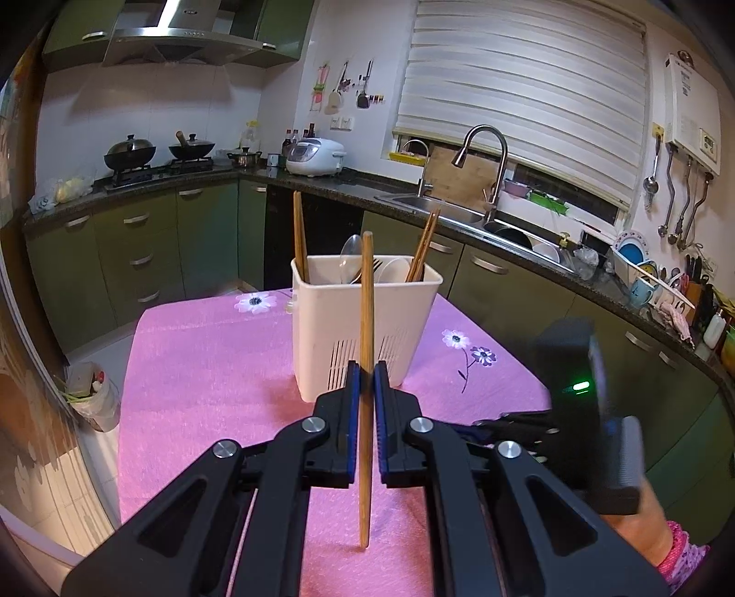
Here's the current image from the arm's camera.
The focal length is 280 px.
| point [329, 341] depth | 10.4 inches |
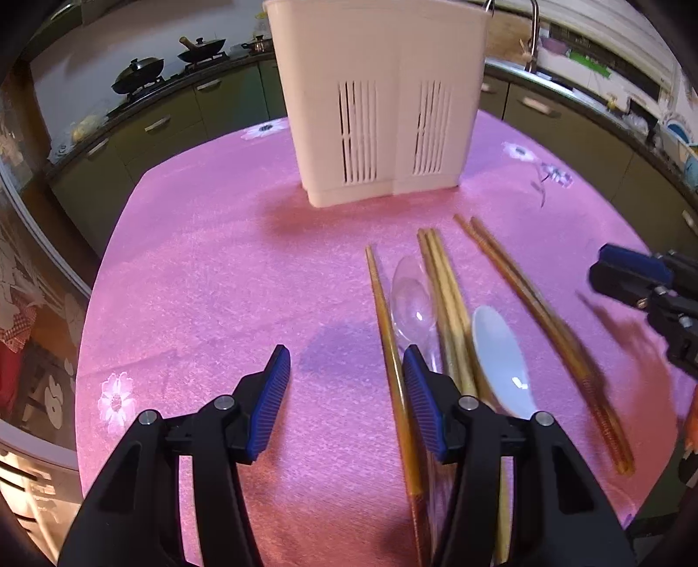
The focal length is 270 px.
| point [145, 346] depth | 5.5 inches |
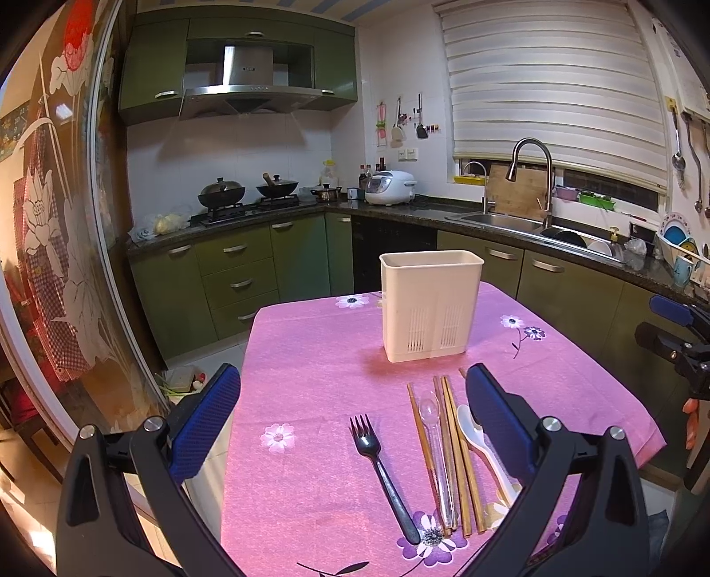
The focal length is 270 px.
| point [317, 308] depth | 23.0 inches |
